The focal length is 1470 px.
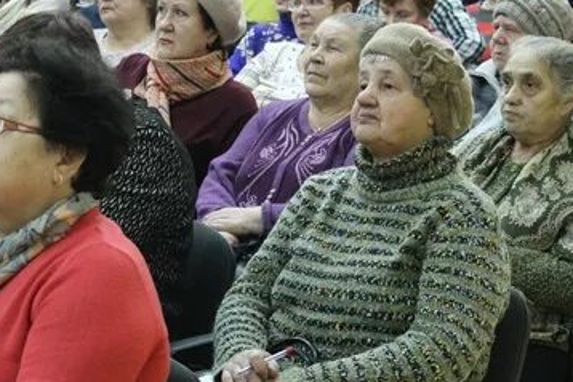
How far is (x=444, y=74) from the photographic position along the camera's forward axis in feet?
8.96

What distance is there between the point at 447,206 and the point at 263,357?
418mm

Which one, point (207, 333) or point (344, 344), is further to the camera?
point (207, 333)

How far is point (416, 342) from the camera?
2470 mm

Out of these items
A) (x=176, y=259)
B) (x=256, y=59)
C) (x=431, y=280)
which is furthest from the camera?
(x=256, y=59)

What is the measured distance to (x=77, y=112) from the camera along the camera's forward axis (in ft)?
6.78

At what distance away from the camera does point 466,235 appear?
2.53m

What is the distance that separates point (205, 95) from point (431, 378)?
187cm

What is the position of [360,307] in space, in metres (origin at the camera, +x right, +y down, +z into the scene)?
(0.13, 0.21, 2.59)

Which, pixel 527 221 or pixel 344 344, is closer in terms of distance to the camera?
pixel 344 344

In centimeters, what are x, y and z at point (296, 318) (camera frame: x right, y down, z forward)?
(2, 23, 268)

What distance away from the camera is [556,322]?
3.32m

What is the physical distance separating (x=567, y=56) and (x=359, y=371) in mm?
1352

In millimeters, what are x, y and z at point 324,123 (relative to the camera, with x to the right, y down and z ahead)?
(96, -171, 3765)

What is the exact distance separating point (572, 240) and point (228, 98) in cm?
123

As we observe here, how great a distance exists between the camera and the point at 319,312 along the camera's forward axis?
104 inches

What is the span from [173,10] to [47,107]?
2.09 metres

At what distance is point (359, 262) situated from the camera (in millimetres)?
2616

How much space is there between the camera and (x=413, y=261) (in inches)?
101

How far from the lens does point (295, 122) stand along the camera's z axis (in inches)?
151

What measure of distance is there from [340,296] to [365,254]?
9 centimetres

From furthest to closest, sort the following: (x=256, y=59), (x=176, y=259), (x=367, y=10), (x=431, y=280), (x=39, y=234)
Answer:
(x=367, y=10) > (x=256, y=59) > (x=176, y=259) > (x=431, y=280) > (x=39, y=234)
